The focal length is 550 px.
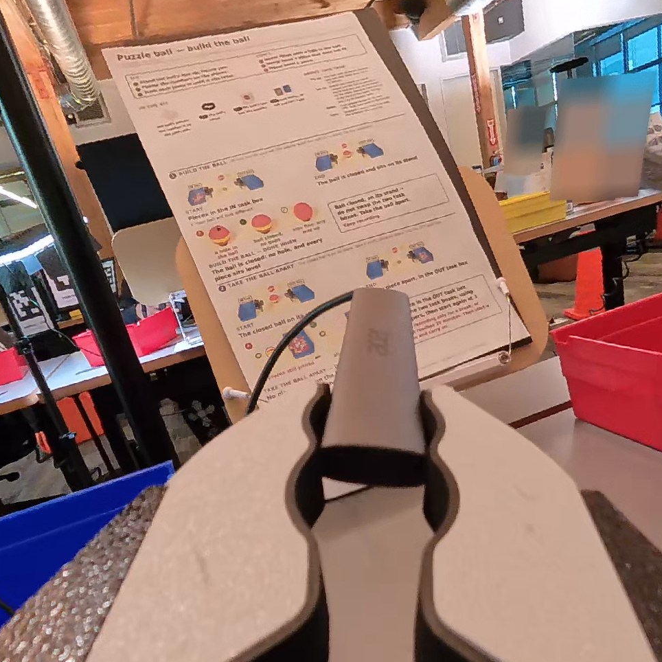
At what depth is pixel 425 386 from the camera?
1.675ft

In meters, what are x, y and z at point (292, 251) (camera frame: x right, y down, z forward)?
(-0.034, -0.069, 0.562)

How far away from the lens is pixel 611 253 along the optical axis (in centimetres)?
247.7

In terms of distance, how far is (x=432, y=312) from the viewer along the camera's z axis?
1.834 feet

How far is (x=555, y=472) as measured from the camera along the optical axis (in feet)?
0.298

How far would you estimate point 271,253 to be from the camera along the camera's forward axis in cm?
55.9

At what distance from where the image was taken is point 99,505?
0.480 m

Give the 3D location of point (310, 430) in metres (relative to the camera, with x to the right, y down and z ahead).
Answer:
(-0.004, 0.020, 0.107)

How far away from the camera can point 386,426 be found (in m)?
0.111

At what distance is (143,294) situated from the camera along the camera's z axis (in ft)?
5.783

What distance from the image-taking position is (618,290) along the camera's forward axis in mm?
2465
